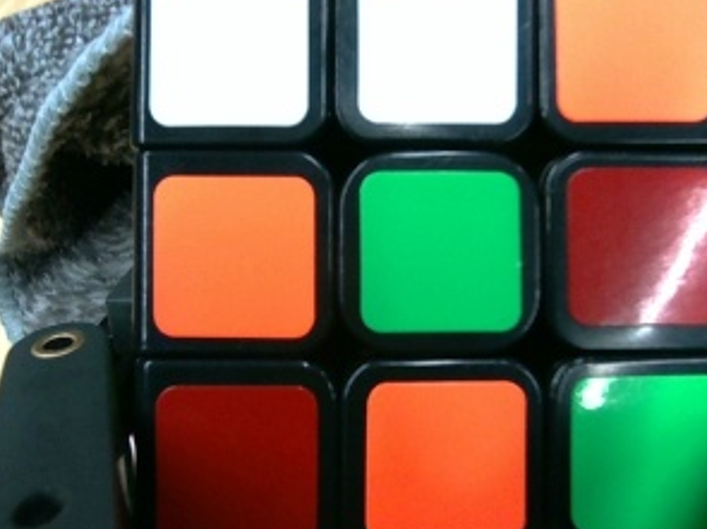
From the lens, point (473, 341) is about 6.6 centimetres away.
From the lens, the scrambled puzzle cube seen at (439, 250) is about 6.6 centimetres away.
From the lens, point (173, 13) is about 6.6 centimetres away.
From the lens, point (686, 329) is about 6.5 centimetres away.
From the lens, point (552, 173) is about 6.6 centimetres away.
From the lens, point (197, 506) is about 6.8 centimetres away.
